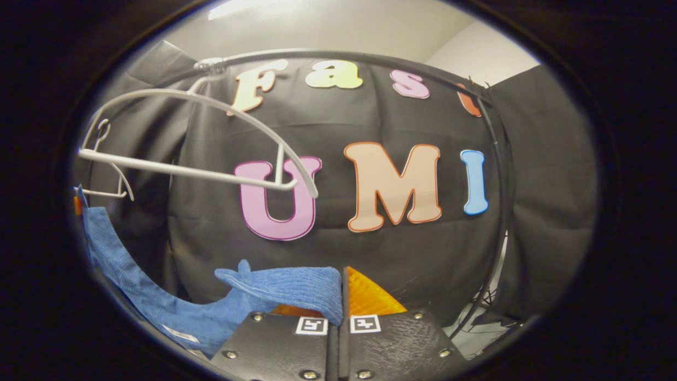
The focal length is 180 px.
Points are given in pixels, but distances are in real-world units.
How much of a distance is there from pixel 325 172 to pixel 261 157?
22.3 centimetres

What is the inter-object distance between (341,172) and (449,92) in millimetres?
803

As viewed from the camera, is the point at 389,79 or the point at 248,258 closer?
the point at 248,258

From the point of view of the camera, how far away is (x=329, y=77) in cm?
58.9

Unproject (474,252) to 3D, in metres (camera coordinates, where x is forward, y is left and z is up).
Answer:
(0.539, -0.601, -0.300)

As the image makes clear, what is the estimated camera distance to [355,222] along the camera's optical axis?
0.521 meters

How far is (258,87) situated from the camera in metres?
0.554

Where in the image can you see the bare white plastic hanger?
(205, 143)

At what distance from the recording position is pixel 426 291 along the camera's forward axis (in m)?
0.516

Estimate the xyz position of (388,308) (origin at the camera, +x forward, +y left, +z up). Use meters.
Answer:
(0.075, -0.029, -0.076)

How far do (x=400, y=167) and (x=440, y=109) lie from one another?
0.437 m

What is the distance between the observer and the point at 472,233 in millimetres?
546

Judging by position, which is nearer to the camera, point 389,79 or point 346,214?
point 346,214

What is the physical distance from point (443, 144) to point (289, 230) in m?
0.662

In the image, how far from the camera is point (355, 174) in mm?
528

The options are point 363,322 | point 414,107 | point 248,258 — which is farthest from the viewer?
point 414,107

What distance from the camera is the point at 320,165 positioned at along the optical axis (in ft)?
1.711

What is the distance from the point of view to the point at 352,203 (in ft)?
1.716
